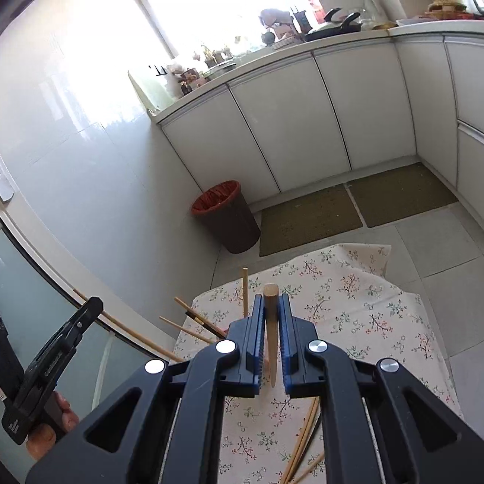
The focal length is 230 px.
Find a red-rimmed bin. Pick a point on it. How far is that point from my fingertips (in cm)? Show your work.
Where the fingertips would meet: at (274, 309), depth ≈ 12.9 cm
Red-rimmed bin: at (223, 209), depth ≈ 97.4 cm
Forward = object depth − fingertip depth = 97.4 − 12.9 = 84.5 cm
Right of the fingertips ≈ -21.4 cm
Down from the fingertips ≈ -19.8 cm
Distance = √(forward² + right² + down²) = √(84.5² + (-21.4)² + (-19.8)²) = 89.4 cm
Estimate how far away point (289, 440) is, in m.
0.303
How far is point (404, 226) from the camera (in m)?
0.846
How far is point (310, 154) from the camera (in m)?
1.070
